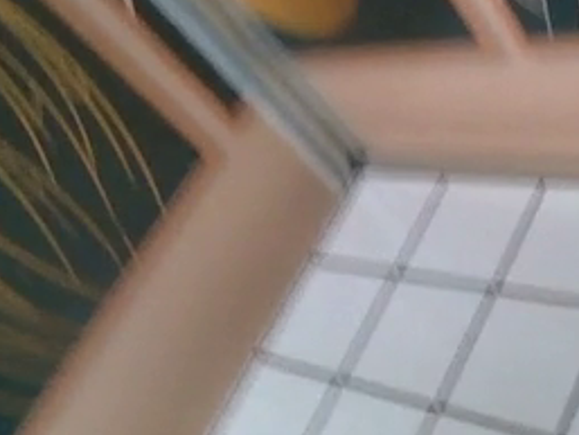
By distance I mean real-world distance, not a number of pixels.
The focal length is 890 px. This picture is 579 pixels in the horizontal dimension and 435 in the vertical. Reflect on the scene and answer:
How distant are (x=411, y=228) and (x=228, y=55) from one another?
8.75 inches

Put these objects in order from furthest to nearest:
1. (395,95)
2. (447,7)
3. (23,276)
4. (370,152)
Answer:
1. (370,152)
2. (395,95)
3. (23,276)
4. (447,7)

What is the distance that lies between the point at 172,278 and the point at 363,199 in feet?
0.60

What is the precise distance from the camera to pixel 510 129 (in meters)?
0.72

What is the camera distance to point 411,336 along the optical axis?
673mm

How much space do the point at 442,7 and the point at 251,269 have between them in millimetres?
323

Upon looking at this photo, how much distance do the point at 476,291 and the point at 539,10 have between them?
21.0 cm

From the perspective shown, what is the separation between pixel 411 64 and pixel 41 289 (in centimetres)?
34.2

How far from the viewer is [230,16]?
0.78 m

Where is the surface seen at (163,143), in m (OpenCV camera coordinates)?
(-0.105, -0.062, 0.780)

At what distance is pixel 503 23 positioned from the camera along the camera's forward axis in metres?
0.61

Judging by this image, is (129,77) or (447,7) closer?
(447,7)

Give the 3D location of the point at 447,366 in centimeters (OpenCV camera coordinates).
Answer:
(11.5, 10.8, 63.3)

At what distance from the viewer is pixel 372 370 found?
0.68m

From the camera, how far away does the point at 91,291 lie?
746mm

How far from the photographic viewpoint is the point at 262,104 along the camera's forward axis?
83.7cm

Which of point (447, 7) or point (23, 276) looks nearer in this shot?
point (447, 7)

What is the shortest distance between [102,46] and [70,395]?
0.28 m

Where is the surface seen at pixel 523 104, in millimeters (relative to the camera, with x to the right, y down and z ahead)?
(182, -87, 681)

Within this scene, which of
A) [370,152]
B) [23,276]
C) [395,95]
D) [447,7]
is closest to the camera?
[447,7]

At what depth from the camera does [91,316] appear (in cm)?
74.8

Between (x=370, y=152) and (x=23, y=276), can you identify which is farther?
(x=370, y=152)

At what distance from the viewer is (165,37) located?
0.78 metres
